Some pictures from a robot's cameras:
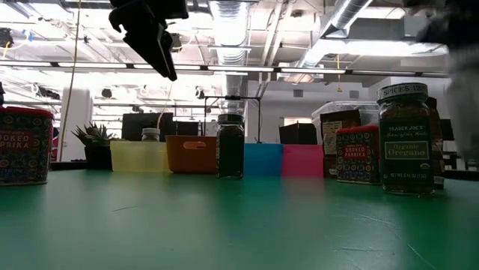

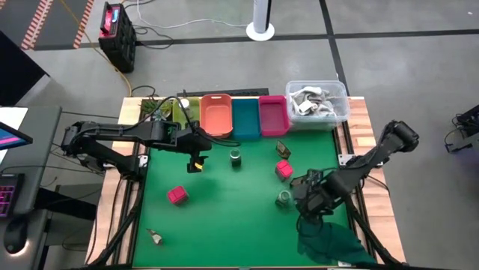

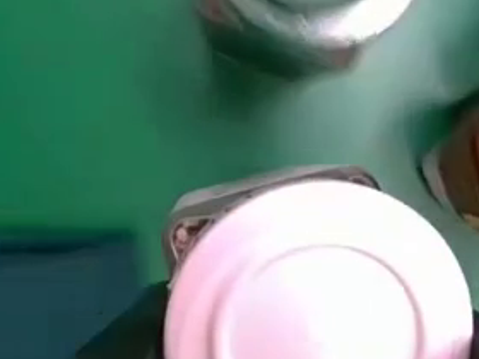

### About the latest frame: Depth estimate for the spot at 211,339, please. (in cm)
Its depth is about 7.9 cm.

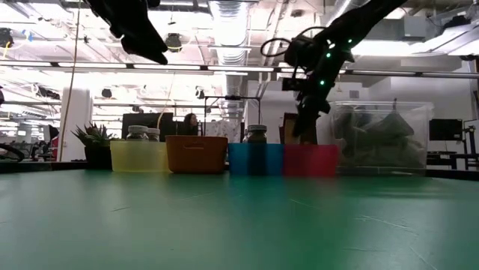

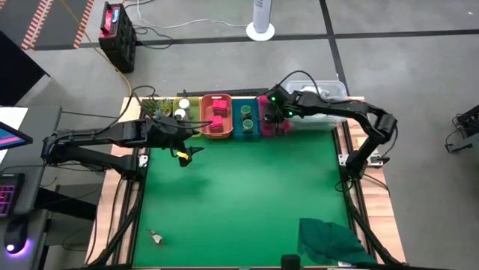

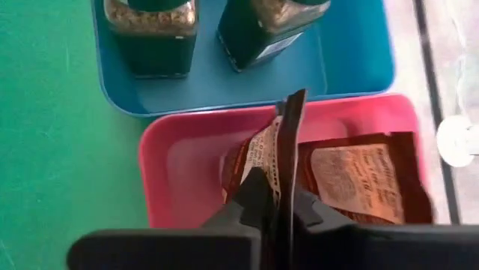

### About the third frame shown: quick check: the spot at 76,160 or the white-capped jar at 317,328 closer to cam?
The white-capped jar at 317,328 is in front.

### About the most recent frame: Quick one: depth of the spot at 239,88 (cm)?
Depth: 20.6 cm.

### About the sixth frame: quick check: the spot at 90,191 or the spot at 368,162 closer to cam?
Going with the spot at 368,162.

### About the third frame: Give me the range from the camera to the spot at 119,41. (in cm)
It's about 21.3 cm away.

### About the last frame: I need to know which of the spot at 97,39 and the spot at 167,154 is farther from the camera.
It's the spot at 167,154.

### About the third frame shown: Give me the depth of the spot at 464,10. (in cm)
It's about 21.3 cm away.

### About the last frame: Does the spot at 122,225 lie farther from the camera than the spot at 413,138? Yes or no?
yes

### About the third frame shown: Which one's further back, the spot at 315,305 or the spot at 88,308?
Looks like the spot at 88,308.

